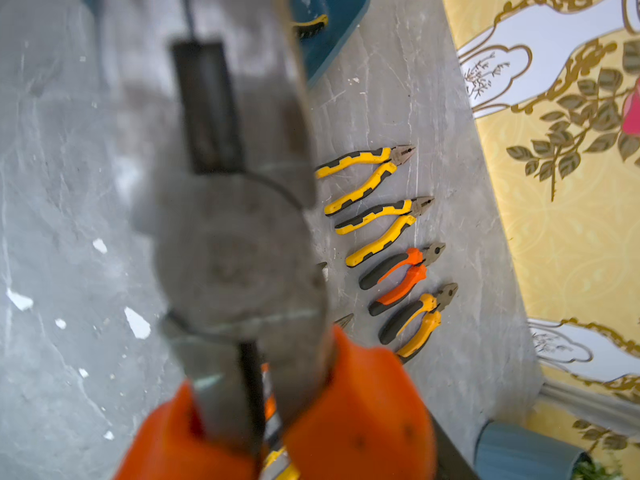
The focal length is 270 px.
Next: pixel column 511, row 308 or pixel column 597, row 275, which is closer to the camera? Pixel column 597, row 275.
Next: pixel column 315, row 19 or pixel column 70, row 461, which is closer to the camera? Pixel column 70, row 461.
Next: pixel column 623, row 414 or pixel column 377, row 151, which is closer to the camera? Pixel column 377, row 151.
